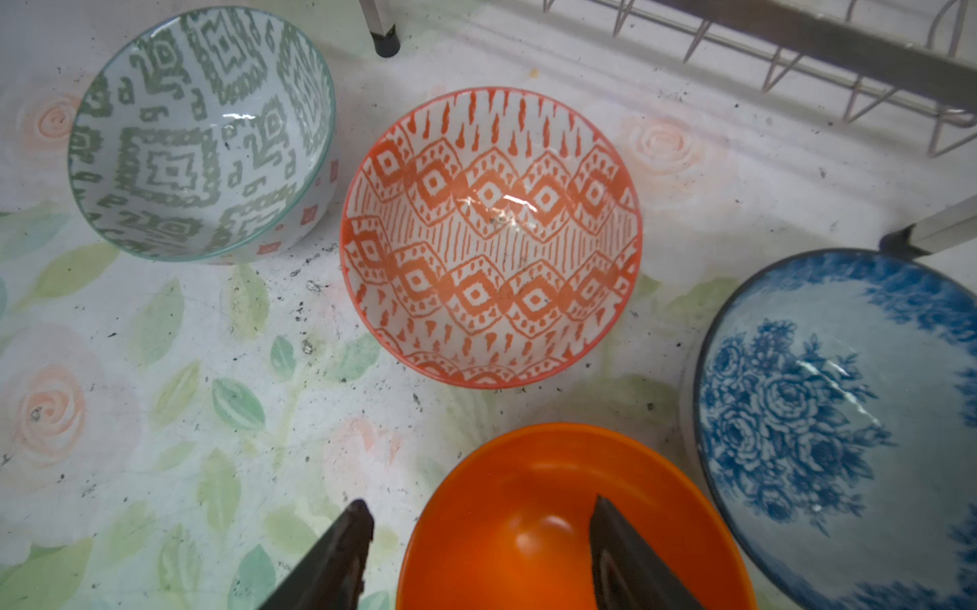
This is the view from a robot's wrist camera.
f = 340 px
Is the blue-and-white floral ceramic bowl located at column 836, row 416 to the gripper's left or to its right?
It's right for the blue-and-white floral ceramic bowl located at column 836, row 416.
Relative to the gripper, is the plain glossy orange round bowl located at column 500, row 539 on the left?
nope
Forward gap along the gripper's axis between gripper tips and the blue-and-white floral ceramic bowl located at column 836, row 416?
6.0 centimeters.
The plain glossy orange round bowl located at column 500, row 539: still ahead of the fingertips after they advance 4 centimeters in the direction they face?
nope
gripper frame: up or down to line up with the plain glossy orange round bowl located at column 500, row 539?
In the gripper's frame, pointing straight at the plain glossy orange round bowl located at column 500, row 539 requires the gripper to move down.
